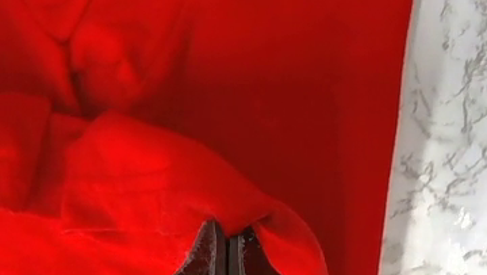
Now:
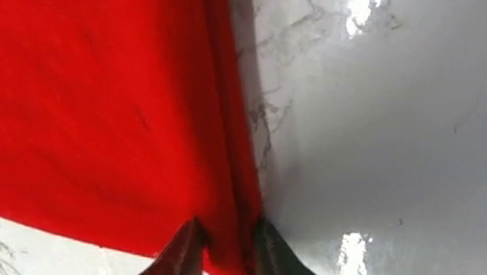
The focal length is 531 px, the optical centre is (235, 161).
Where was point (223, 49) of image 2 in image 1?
out of view
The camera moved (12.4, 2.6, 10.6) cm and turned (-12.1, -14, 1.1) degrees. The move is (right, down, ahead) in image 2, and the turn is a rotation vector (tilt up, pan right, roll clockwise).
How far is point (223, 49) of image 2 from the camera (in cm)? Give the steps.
Match in image 1: out of view, so can't triangulate
Depth ≈ 11.8 cm
